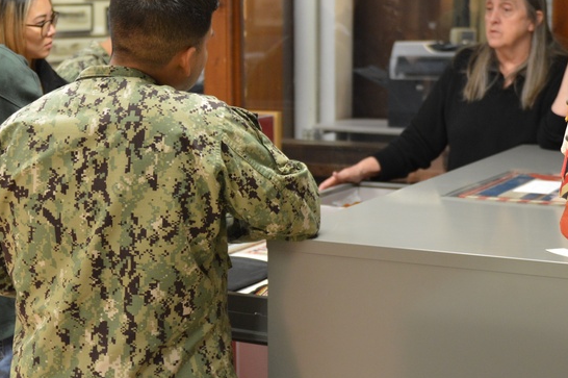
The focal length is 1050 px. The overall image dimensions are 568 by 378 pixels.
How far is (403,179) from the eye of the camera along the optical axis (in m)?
3.80

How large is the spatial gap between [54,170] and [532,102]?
187cm

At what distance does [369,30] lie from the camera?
4002 mm

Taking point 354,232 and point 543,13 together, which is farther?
point 543,13

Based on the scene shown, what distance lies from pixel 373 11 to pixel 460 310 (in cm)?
250

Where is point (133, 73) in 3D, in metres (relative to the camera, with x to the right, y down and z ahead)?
(-0.24, -0.19, 1.70)

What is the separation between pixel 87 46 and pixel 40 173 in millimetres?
2807

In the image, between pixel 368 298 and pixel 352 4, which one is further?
pixel 352 4

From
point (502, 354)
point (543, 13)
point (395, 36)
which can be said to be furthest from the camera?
point (395, 36)

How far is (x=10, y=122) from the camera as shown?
1.70m

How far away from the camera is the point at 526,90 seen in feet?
10.4

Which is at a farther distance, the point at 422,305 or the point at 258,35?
the point at 258,35

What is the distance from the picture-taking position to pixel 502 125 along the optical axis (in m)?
3.19

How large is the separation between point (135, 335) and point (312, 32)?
2.61m

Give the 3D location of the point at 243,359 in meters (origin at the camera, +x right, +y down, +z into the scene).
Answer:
(-0.14, 0.60, 3.72)

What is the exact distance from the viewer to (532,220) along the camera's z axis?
187cm

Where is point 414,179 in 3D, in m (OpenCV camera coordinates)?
(0.49, -0.04, 4.01)

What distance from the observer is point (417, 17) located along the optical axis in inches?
153

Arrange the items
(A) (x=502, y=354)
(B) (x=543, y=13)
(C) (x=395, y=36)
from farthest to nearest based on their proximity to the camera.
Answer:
(C) (x=395, y=36)
(B) (x=543, y=13)
(A) (x=502, y=354)

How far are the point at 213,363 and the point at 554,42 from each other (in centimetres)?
197

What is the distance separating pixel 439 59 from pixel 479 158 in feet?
2.40

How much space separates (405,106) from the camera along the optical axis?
401cm

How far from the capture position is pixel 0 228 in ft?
5.76
